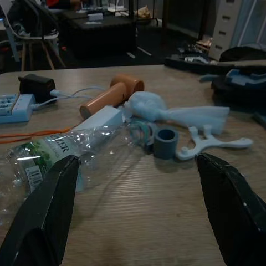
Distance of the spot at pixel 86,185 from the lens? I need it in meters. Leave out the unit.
0.251
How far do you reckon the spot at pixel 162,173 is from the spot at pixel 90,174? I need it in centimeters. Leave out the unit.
8.4
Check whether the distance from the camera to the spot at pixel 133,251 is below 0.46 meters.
yes
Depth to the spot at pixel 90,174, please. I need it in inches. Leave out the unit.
10.4
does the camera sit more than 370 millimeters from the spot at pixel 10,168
no
